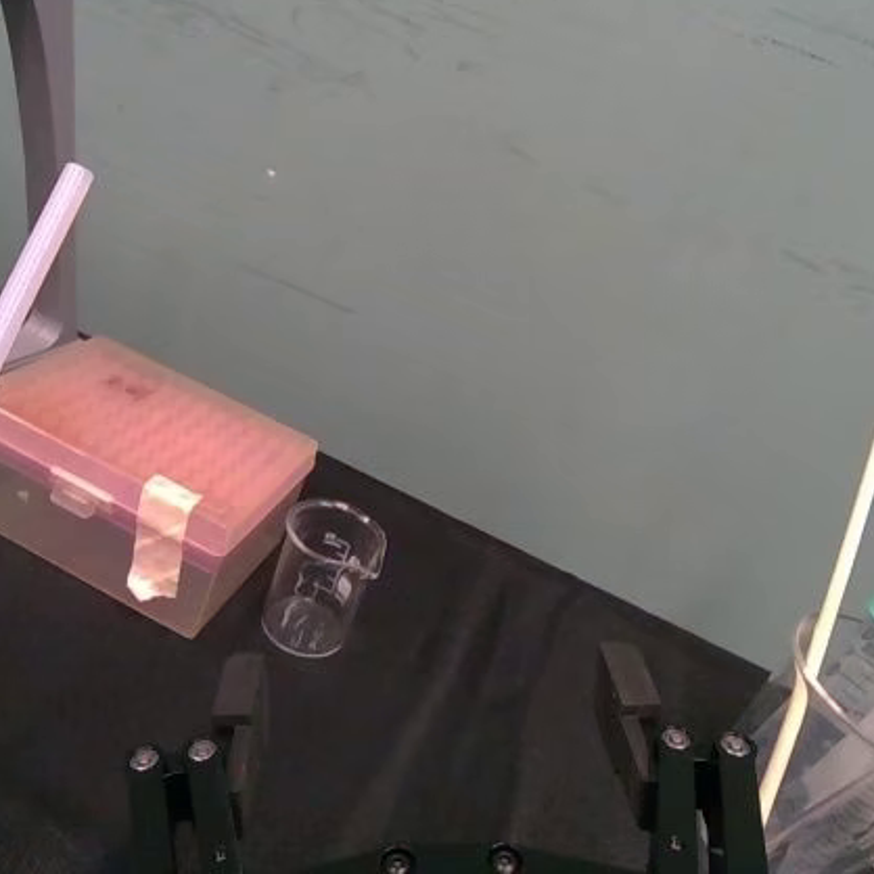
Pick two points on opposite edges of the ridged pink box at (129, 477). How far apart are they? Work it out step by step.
Physical size ≈ 9.6 cm
Opposite edges: (79, 578), (181, 374)
Size in pixels = √((181 − 79)² + (578 − 374)²) = 228 px
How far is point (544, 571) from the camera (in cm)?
42.0
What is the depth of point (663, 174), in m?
0.609
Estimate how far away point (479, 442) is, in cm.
72.8
